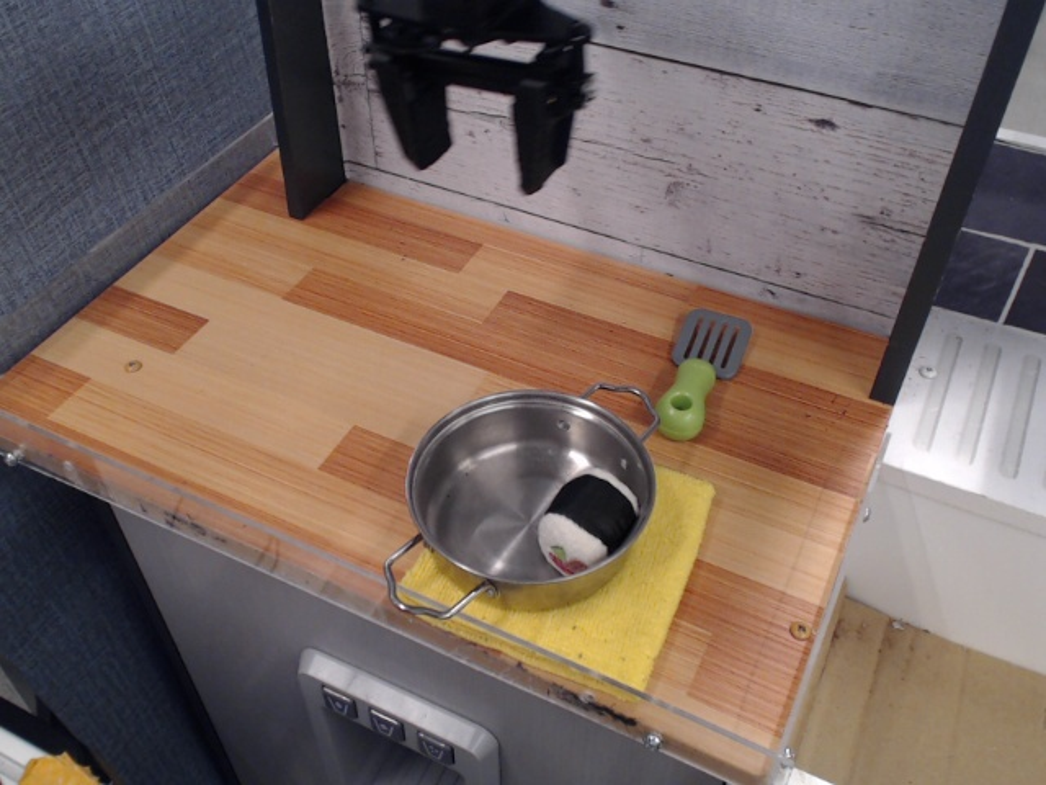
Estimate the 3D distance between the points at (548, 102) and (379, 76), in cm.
7.5
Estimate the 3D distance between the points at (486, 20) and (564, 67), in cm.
3.4
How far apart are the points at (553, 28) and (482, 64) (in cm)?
3.6
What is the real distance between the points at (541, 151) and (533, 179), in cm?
1.5
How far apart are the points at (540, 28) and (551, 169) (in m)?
0.062
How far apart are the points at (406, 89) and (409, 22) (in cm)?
2.8
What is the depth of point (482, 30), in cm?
36.5
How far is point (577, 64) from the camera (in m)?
0.365
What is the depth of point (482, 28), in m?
0.365
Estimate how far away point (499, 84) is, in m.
0.385
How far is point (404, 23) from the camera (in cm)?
38.1
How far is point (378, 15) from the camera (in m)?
0.387
